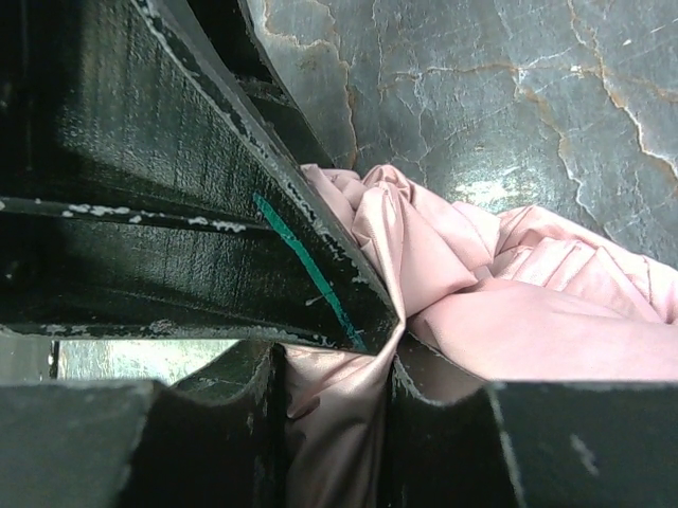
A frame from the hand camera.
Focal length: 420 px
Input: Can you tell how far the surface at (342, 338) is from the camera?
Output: Roughly 8.9 centimetres.
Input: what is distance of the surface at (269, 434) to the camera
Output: It's 7.6 centimetres away.
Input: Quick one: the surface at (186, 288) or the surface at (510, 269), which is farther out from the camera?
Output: Farther: the surface at (510, 269)
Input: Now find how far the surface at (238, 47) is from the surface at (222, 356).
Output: I get 8.7 centimetres.
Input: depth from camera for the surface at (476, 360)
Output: It's roughly 8.3 centimetres from the lens.
